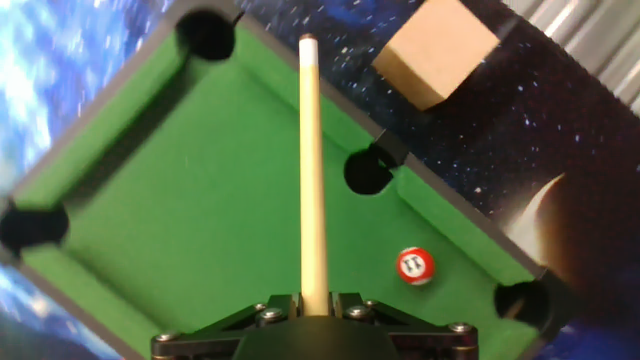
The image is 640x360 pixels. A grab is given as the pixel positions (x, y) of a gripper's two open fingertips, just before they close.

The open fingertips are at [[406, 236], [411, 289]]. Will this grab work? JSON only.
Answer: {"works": true}

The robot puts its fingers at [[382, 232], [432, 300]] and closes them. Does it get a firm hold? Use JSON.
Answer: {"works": true}

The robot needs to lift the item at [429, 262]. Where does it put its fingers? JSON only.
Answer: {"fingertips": [[391, 289], [432, 236]]}

